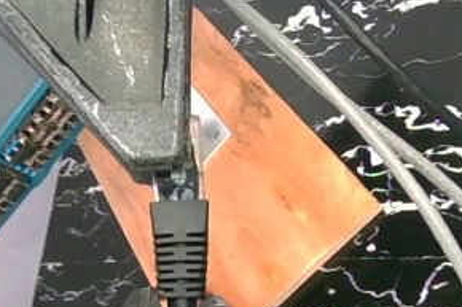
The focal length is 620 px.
The plug near <180, 240> — how wide is it in reality, in centimeters? -> 1.2 centimeters
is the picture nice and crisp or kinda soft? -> it's a bit soft and grainy, but you can still make out the main things.
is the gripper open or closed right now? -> looks closed on something
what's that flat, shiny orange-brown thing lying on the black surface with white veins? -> it looks like a copper plate.
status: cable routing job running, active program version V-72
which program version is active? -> V-72
what is distance of the plug near <180, 240> to the camera
Report lengths in centimeters. -> 13.6 centimeters
